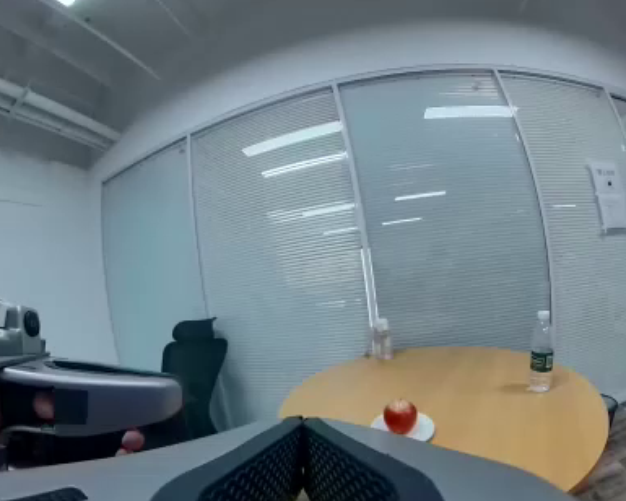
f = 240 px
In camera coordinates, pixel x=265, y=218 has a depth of 57.5in.
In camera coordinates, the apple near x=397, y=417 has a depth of 17.2in.
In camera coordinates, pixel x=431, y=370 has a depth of 31.0in.
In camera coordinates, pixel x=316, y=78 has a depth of 59.6in.
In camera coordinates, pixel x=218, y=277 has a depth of 58.5in.
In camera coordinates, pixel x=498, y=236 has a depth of 45.9in.
